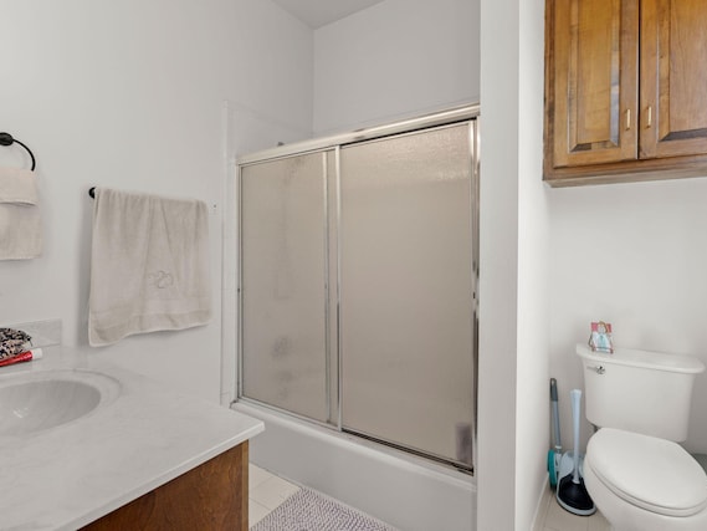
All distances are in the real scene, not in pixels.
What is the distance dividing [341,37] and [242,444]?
104 inches

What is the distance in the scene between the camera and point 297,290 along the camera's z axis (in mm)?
2038

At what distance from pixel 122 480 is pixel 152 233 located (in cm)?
142

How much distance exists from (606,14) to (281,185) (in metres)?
1.57

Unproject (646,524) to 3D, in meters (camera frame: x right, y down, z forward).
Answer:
(0.87, 0.77, 1.18)

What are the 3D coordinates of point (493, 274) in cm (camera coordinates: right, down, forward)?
(45, 3, 128)

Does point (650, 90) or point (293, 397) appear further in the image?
point (293, 397)

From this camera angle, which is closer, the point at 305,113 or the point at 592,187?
the point at 592,187

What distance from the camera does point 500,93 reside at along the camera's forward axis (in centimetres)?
125

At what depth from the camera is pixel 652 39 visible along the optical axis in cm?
149

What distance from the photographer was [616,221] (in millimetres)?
1864

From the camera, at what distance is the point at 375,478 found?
5.50 feet

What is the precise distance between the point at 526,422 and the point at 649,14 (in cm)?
158

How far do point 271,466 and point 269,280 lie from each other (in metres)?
0.95

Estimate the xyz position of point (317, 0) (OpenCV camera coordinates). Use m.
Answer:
(-0.22, -1.62, 2.46)

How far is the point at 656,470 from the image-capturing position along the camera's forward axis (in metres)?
1.32

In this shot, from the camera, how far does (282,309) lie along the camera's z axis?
82.7 inches

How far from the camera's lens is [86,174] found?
1630mm

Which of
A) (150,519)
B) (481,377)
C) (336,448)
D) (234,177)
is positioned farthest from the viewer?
(234,177)

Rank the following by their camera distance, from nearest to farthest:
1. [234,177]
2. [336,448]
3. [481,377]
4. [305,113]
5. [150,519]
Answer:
[150,519]
[481,377]
[336,448]
[234,177]
[305,113]

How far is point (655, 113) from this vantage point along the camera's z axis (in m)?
1.50

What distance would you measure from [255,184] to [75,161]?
0.81 m

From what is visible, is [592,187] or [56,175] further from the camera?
[592,187]
